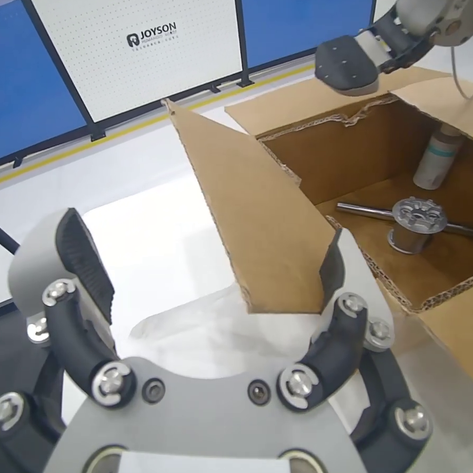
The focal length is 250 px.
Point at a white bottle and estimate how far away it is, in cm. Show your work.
Position in the image: (435, 163)
Opposite edges: (424, 151), (452, 164)
Span in the image = √((452 − 424)² + (164 − 151)²) = 31 px
Real span ≈ 4.0 cm
Depth = focal length × real span ÷ span in the image = 250 × 4.0 ÷ 31 = 32.3 cm
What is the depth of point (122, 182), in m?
1.692
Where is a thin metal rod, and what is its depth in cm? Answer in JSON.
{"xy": [471, 231], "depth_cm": 30.8}
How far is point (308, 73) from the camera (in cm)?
219.7
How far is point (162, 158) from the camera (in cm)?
180.2
